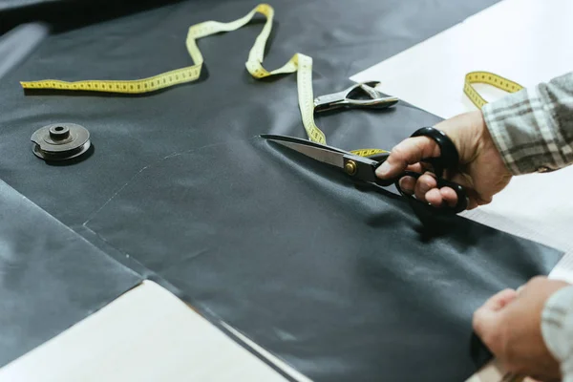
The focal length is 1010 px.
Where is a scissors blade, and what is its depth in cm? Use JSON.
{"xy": [310, 149], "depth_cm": 121.0}
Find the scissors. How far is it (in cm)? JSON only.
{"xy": [371, 163], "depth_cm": 115.2}
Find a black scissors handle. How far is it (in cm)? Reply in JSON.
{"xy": [439, 168], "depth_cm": 114.9}
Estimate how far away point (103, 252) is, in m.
1.10
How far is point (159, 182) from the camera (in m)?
1.19
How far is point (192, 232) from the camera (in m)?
1.12
